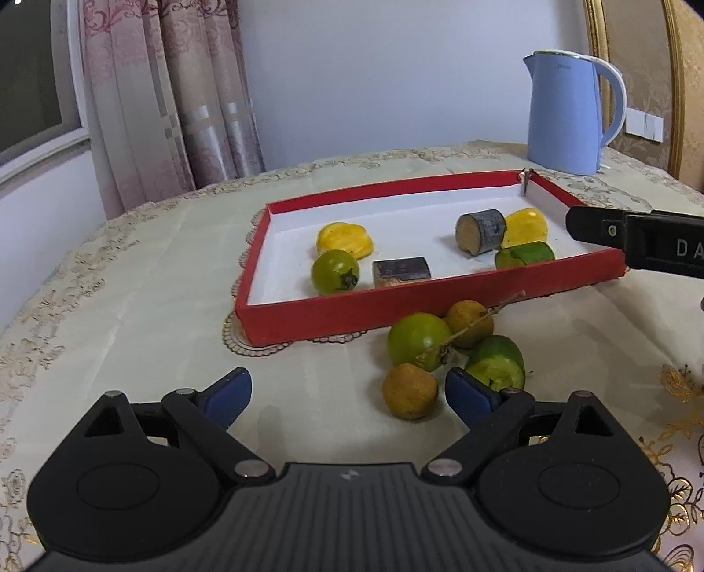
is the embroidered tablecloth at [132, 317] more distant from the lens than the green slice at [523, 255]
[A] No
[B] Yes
B

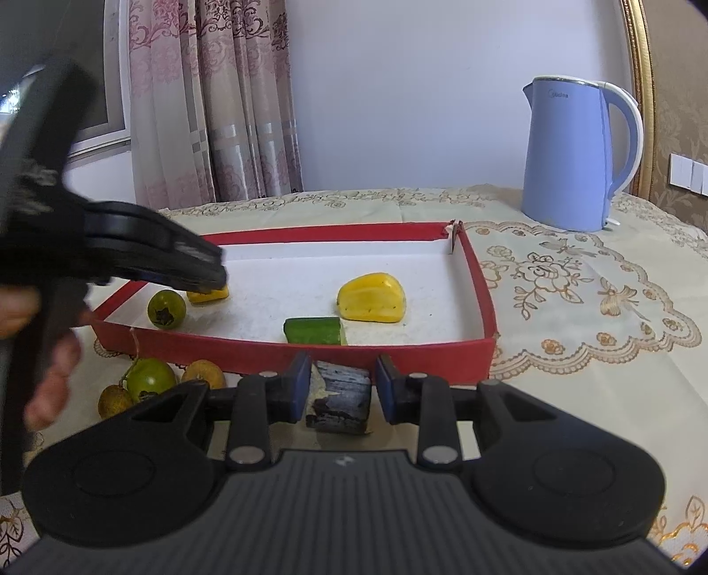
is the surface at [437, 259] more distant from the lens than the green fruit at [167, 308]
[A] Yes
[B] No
A

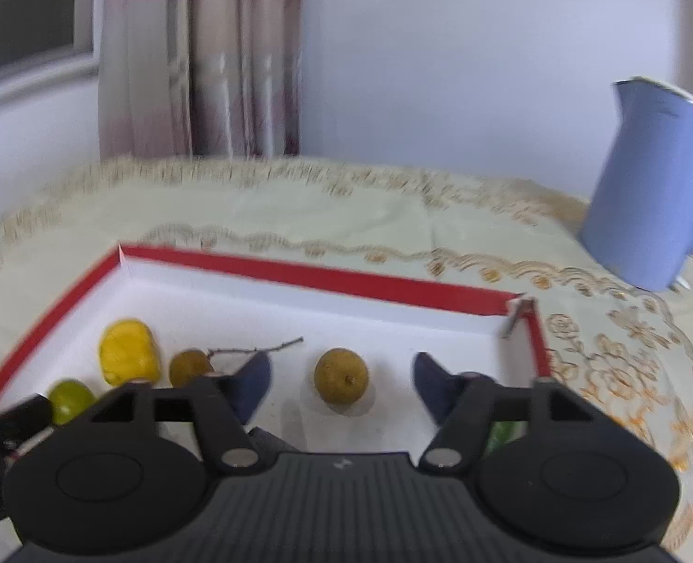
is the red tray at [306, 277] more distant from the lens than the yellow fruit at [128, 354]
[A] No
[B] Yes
B

